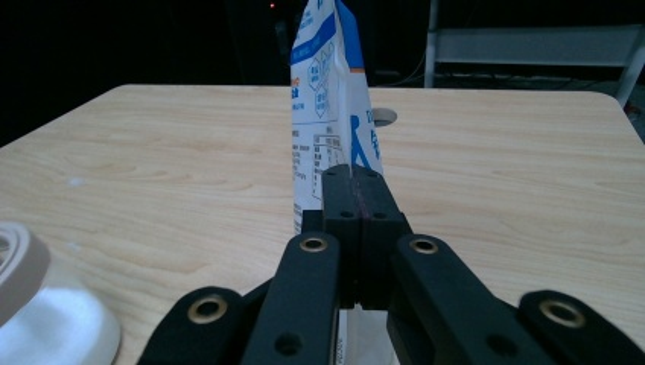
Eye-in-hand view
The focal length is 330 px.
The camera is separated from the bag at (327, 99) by 13 centimetres.
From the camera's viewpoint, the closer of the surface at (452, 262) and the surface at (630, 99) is the surface at (452, 262).
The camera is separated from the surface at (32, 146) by 49 centimetres.
